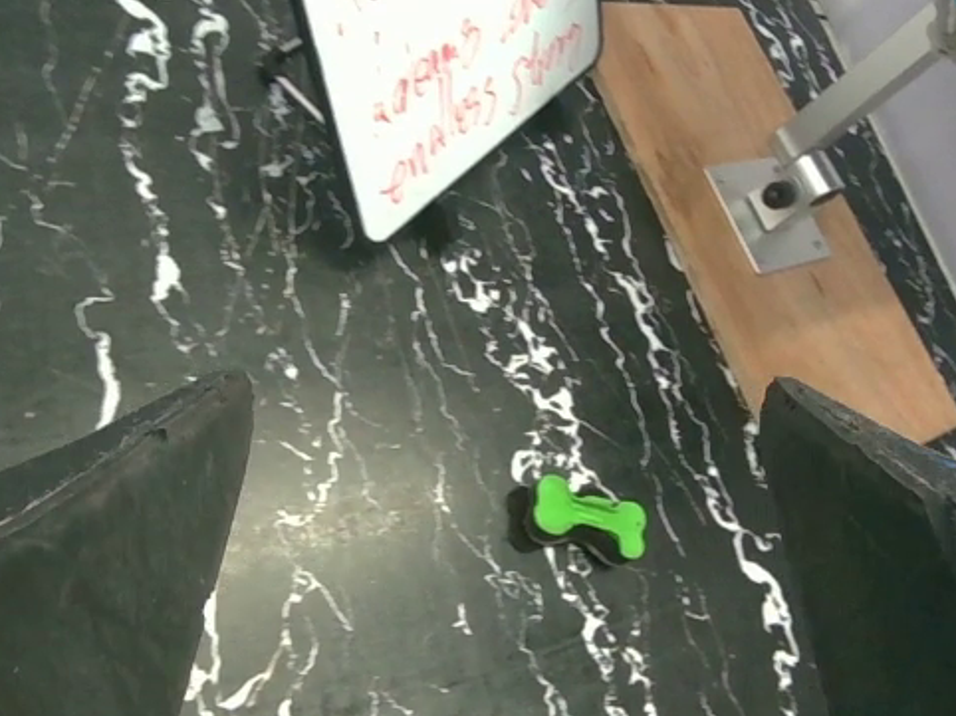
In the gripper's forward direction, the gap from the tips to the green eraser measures 137 mm.
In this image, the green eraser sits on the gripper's right.
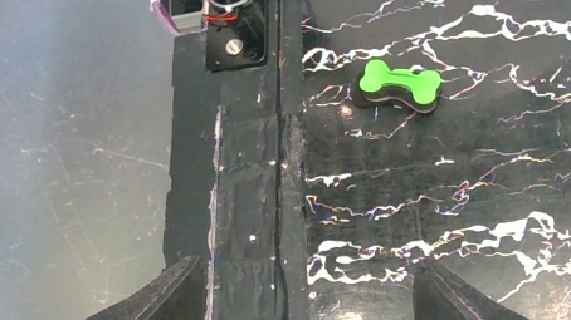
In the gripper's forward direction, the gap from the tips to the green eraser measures 319 mm.
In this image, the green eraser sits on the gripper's right.
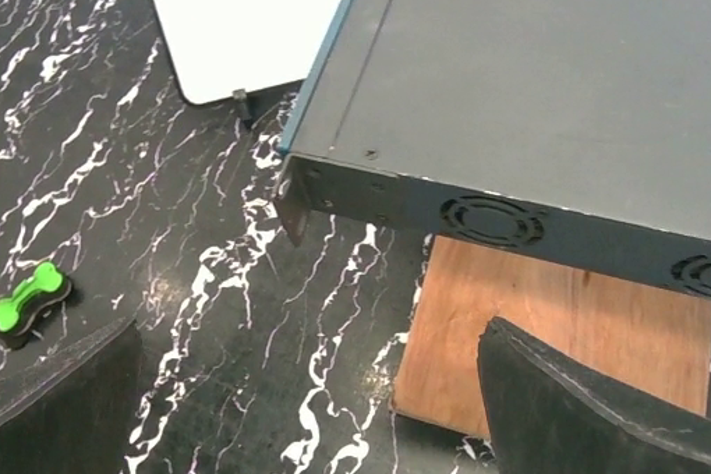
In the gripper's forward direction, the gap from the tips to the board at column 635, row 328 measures 168 mm.
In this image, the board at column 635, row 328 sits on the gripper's right.
